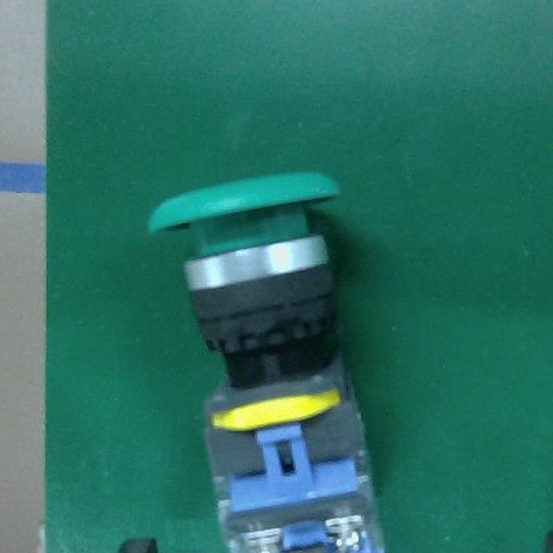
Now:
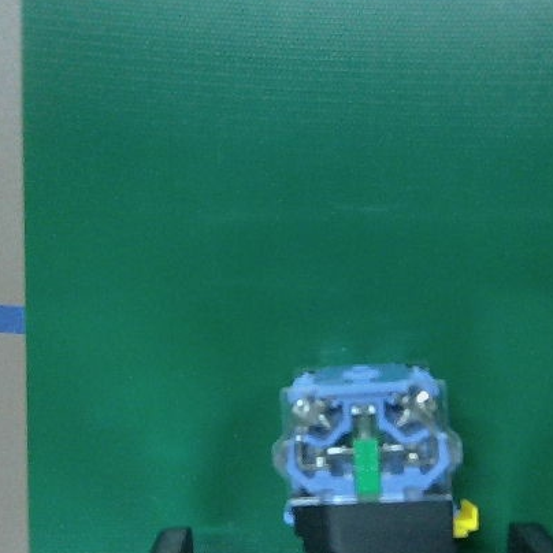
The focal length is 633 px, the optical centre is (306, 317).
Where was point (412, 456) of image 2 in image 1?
moved
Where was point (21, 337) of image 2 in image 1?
[37, 197]
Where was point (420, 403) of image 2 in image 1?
moved
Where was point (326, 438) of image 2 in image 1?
moved
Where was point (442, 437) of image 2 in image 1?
moved
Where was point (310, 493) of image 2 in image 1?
moved
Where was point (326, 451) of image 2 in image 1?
moved
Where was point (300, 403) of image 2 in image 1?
moved
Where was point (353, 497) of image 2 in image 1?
moved
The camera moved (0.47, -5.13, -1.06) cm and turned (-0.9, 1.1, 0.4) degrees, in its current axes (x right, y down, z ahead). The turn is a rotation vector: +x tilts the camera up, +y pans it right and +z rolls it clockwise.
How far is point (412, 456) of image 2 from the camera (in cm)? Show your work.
In image 1: it moved, so can't triangulate
Depth ~ 14.5 cm
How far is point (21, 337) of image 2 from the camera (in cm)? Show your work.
In image 1: (37, 197)
Lens distortion: small
With the camera's turn undone = (37, 197) rotated by (0.9, -1.1, -0.4) degrees = (21, 188)
Parallax in y = 188 - 337 = -149 px
Pixels from centre = 188 - 317 = -129 px
Depth = (focal length * move down - pixels from centre * move ahead) / parallax = (633 * (-5.13) - (-129) * (-1.06)) / (-149) = (-3247.29 - 136.74) / (-149) = -3384.03 / (-149) = 22.7 cm
